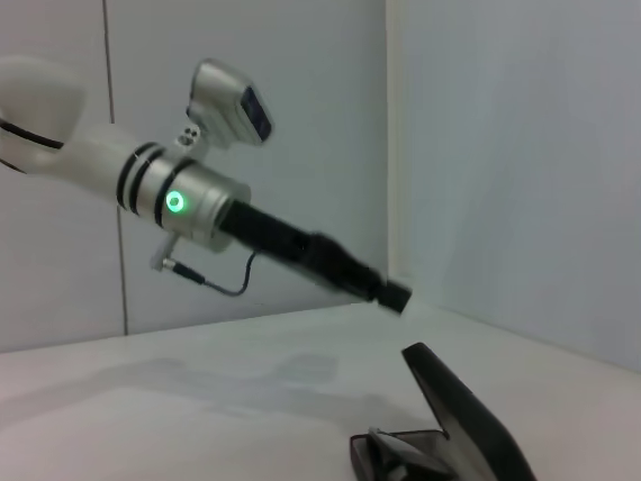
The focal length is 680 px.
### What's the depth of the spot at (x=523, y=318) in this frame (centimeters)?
That's 79.9 cm.

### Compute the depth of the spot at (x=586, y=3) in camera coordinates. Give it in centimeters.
About 67.5 cm from the camera.

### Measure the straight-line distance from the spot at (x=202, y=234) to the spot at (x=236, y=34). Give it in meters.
Somewhere around 0.442 m.

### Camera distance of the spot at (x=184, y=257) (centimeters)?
It's roughly 86.3 cm from the lens.

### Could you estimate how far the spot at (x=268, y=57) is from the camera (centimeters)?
Estimated at 87.6 cm.

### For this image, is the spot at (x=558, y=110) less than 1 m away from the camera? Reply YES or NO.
YES.

